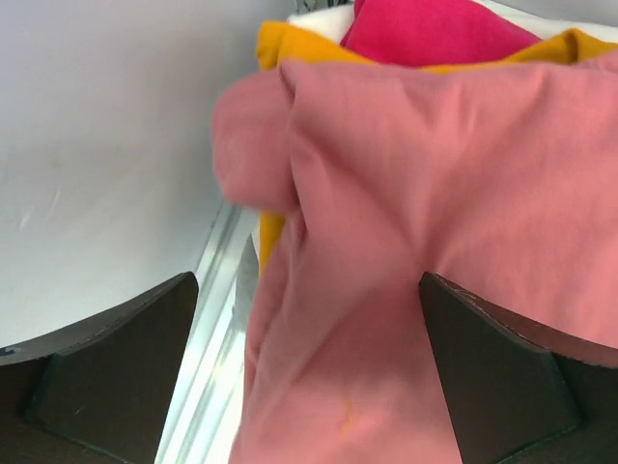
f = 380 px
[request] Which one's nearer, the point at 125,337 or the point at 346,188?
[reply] The point at 125,337
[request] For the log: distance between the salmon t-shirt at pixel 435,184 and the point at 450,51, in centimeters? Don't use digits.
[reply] Eleven centimetres
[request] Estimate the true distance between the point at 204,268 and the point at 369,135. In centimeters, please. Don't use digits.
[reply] Twenty-one centimetres
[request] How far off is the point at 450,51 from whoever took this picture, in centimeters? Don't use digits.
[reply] Twenty centimetres
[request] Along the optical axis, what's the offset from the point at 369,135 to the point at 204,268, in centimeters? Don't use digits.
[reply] Seventeen centimetres
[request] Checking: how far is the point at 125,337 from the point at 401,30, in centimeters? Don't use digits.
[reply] Nineteen centimetres
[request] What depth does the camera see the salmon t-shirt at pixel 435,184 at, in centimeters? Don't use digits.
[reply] Thirteen centimetres
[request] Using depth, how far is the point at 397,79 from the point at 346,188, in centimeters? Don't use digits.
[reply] Four centimetres
